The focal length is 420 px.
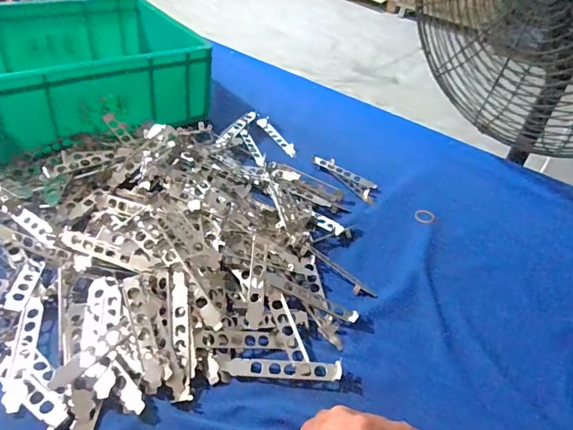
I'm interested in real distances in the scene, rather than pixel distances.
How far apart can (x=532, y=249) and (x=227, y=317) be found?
1.513 ft

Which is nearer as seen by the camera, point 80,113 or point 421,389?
point 421,389

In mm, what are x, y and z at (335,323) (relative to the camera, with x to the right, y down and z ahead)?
(57, 126, 490)

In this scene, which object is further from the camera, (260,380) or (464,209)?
(464,209)

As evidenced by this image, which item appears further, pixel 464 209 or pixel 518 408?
pixel 464 209

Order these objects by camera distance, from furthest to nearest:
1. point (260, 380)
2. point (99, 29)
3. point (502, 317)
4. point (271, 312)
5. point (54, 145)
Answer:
1. point (99, 29)
2. point (54, 145)
3. point (502, 317)
4. point (271, 312)
5. point (260, 380)

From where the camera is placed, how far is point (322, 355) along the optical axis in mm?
466

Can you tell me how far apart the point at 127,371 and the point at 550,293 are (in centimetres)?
53.0

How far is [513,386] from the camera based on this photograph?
468mm

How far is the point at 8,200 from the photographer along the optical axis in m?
0.562

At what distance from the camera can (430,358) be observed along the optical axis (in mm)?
489

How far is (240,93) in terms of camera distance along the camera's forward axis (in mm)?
950

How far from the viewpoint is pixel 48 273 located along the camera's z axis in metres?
0.502

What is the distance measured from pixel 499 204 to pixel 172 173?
1.786ft

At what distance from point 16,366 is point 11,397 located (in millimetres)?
32

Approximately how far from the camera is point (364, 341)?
1.618ft

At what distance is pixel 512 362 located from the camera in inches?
19.36

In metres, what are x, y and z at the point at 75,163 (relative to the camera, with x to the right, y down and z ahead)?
(-0.302, -0.074, 0.604)

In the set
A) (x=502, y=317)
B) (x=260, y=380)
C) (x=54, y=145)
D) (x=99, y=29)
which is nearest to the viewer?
(x=260, y=380)

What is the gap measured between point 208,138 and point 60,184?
238 mm

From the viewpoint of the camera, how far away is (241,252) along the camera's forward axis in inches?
20.65

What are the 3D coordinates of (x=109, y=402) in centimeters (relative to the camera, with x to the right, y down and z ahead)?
(-16.7, 17.7, 39.7)

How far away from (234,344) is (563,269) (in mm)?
468
